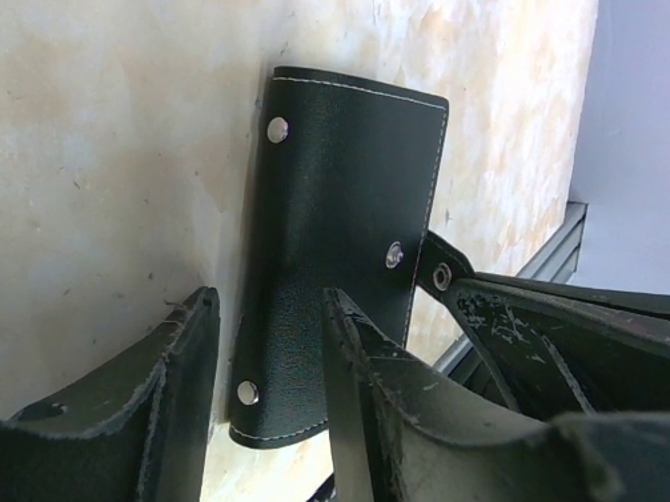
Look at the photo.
**Need depth of point (199,223) from the camera.**
14.2 centimetres

**Please compute the straight-line distance between point (269,79) and point (279,469).**
13.5 centimetres

**Is point (279,469) less than 10 centimetres out from the lens? Write 1 for yes and 0 for no.**
0

**camera to point (269,79) distance pls**
15.3 centimetres

